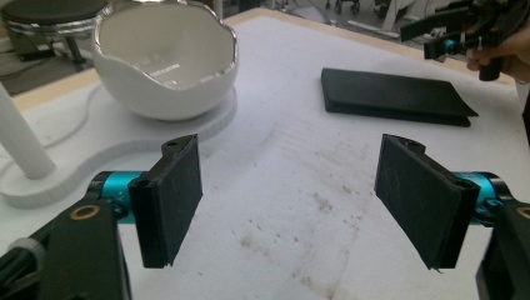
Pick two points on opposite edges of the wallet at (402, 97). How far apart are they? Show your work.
Real size ≈ 19.0 cm
Opposite edges: (322, 89), (465, 104)
Size in the image = √((465 - 322)² + (104 - 89)²) = 144 px
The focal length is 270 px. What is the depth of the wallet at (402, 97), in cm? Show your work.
Distance from the camera = focal length · real size / size in the image = 270 · 19.0 / 144 = 35.6 cm
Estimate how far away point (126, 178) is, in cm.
8.2
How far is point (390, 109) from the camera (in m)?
0.336
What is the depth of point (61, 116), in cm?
28.1
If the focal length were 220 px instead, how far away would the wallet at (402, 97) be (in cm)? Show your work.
Distance from the camera = focal length · real size / size in the image = 220 · 19.0 / 144 = 29.0 cm
